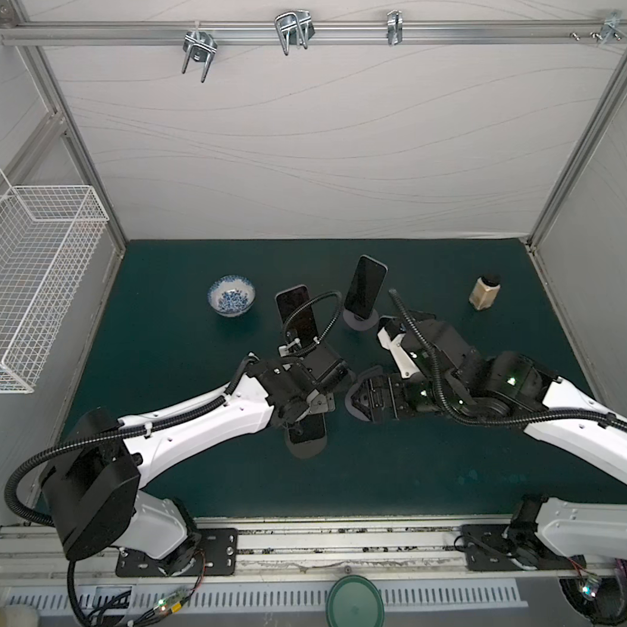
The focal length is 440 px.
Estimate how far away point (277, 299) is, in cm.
88.3
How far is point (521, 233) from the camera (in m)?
1.273
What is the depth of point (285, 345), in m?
0.743
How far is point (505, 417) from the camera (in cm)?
48.8
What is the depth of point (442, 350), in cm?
52.7
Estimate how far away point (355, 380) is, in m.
0.664
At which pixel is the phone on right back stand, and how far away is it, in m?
(367, 278), 1.101 m
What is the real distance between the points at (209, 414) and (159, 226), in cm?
85.7
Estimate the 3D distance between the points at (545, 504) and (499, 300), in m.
0.519
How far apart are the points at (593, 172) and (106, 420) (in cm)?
113.6
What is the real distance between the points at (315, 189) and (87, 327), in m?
0.681
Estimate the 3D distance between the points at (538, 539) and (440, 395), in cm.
31.2
